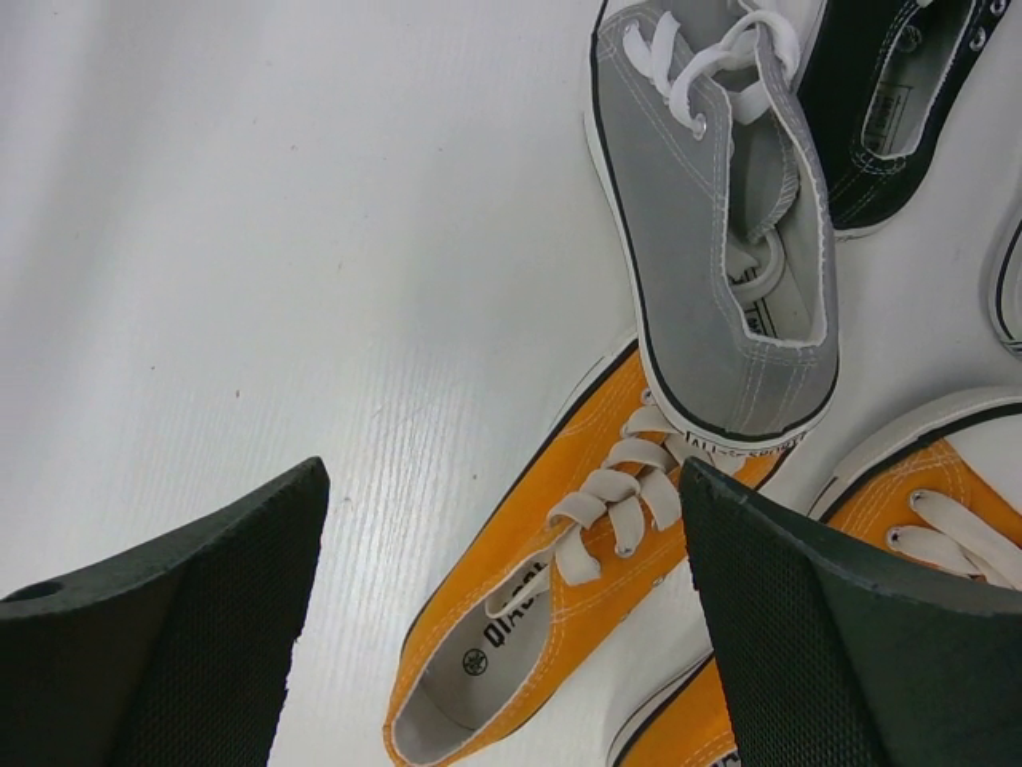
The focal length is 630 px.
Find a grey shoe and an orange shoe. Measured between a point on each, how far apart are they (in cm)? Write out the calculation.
Grey shoe: pixel (708, 168), depth ≈ 21.6 cm
Orange shoe: pixel (583, 534), depth ≈ 23.1 cm
Gap across the image ≈ 13.7 cm
Depth gap = 23.1 − 21.6 = 1.5 cm
Distance = √(gap across the image² + depth gap²) = √(13.7² + 1.5²) = 13.8 cm
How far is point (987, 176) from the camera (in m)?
0.281
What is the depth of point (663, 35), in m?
0.249
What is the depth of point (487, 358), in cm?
31.3
